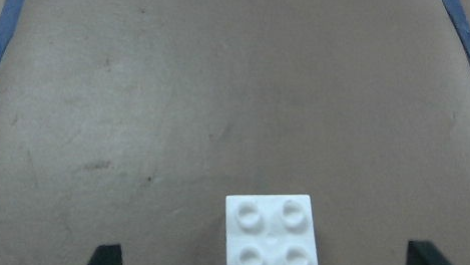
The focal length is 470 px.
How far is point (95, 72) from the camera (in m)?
0.23
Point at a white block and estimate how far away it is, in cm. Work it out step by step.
Pixel: (271, 249)
Endpoints: (227, 245), (315, 244)
Apparent size = √((315 - 227)² + (245 - 244)²) = 88 px
Physical size ≈ 3.1 cm
Distance from the camera = focal length · physical size / apparent size = 470 · 3.1 / 88 = 16.6 cm
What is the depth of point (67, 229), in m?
0.19
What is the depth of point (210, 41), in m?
0.24
